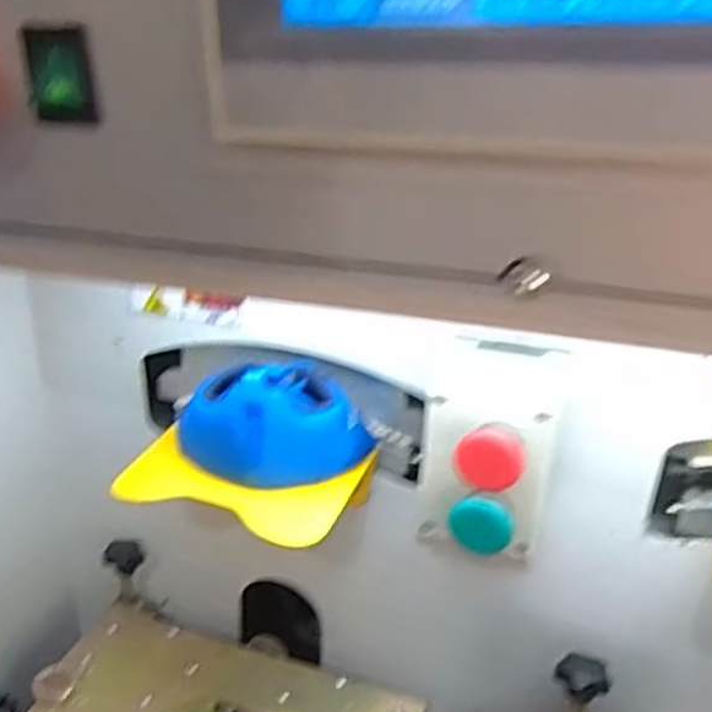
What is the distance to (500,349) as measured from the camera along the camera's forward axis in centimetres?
52.5

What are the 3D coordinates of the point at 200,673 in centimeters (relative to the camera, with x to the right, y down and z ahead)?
(-12.5, 25.4, 61.8)

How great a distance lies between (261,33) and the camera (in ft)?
0.81

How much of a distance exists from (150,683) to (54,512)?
0.626ft

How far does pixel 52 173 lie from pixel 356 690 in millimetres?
469

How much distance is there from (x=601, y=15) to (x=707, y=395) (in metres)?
0.34

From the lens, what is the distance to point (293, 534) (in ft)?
1.65

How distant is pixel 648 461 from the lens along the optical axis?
537mm

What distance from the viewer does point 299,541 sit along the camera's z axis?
0.50m

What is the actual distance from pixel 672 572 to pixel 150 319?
408 mm

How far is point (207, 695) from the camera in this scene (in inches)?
23.75

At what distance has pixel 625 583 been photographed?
1.844ft

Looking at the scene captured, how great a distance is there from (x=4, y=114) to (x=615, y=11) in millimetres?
197

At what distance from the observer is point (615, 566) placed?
56.1cm

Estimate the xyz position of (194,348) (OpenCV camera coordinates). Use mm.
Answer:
(-128, -4, 634)

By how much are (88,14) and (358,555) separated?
0.46m

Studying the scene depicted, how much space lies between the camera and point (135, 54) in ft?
0.86

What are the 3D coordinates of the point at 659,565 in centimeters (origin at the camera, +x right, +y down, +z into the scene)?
(19.6, 14.1, 55.4)
